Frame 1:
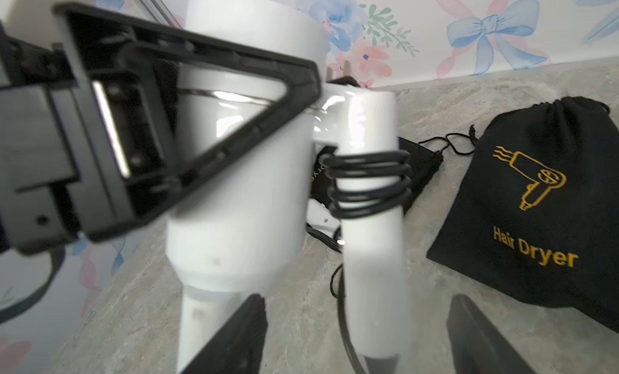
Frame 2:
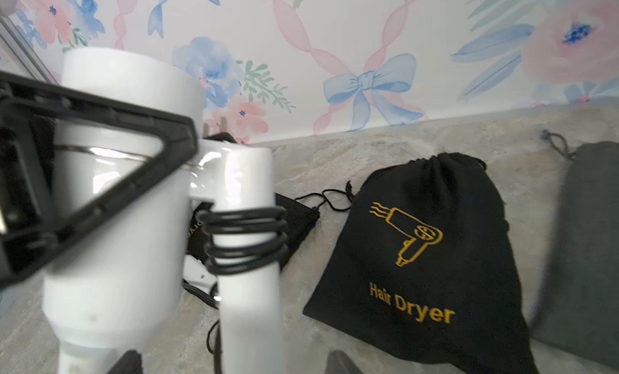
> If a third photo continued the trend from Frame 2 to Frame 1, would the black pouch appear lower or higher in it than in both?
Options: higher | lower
higher
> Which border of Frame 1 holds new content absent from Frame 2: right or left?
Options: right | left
left
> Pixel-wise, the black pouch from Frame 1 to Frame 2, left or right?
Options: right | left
left
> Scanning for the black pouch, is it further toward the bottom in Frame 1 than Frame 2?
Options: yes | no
no
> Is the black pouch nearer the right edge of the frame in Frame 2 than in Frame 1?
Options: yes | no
no
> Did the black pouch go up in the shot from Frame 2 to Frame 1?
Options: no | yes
yes
